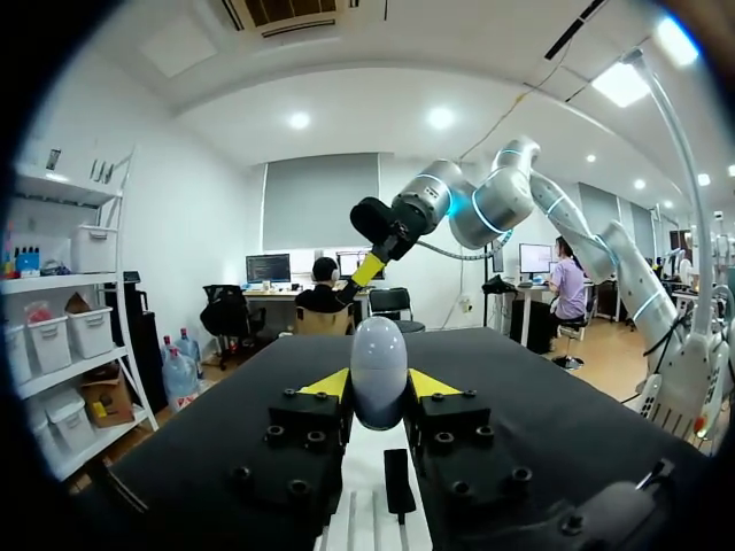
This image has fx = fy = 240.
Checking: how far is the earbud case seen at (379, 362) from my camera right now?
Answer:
Approximately 9 centimeters
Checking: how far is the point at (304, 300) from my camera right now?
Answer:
Approximately 168 centimeters
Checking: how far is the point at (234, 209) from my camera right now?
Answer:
Approximately 264 centimeters
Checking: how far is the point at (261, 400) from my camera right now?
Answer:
Approximately 33 centimeters
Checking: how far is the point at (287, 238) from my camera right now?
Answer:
Approximately 293 centimeters
